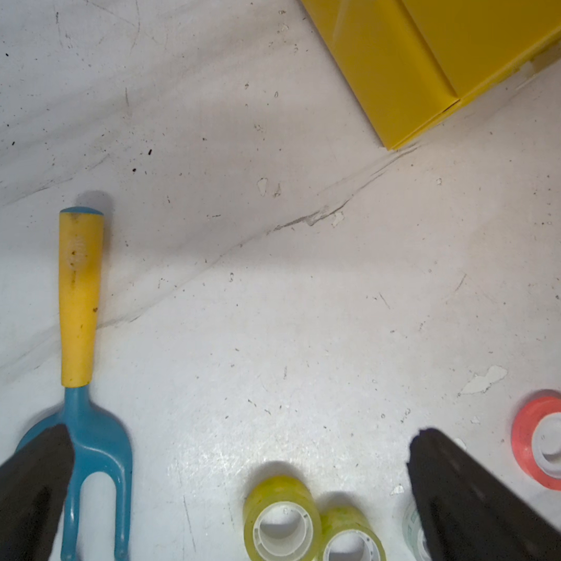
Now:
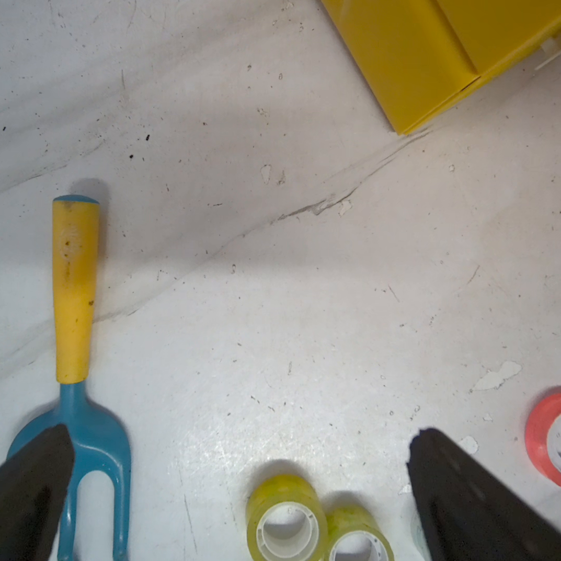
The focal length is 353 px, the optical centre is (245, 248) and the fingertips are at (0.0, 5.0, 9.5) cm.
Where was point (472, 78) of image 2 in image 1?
[453, 101]
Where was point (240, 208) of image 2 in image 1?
[238, 219]
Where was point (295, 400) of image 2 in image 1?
[290, 403]
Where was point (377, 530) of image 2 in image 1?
[370, 529]
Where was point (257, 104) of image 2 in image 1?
[254, 120]
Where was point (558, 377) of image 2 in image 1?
[542, 381]
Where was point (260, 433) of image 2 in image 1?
[256, 436]
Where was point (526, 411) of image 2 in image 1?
[512, 414]
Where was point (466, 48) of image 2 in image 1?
[447, 74]
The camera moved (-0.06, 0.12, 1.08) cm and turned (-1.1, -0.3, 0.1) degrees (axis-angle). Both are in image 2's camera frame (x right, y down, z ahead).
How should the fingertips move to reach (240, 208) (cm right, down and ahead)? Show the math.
Same point in image 1: (238, 219)
Lens distortion: small
Corrected for the turn = (238, 219) rotated by (1.1, 0.3, -0.1) degrees = (240, 212)
Shift in y = 212 - 208 = 4 px, too small to triangulate
Estimated depth: about 22.9 cm
Right of the camera: about -0.3 cm
Down from the camera: about -2.4 cm
From the fingertips = (right, down, depth) - fingertips = (-0.3, -2.4, 22.9) - (0.0, 5.0, 9.5) = (-0.3, -7.4, 13.4) cm
Is that point where the fingertips would close? no
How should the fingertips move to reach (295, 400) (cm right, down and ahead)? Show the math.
Same point in image 1: (290, 403)
Lens distortion: small
Corrected for the turn = (290, 403) rotated by (1.1, 0.3, -0.1) degrees = (292, 395)
Shift in y = 395 - 400 = -5 px, too small to triangulate
Estimated depth: about 22.5 cm
Right of the camera: about 3.2 cm
Down from the camera: about 9.1 cm
From the fingertips = (right, down, depth) - fingertips = (3.2, 9.1, 22.5) - (0.0, 5.0, 9.5) = (3.2, 4.1, 13.0) cm
Is that point where the fingertips would close? no
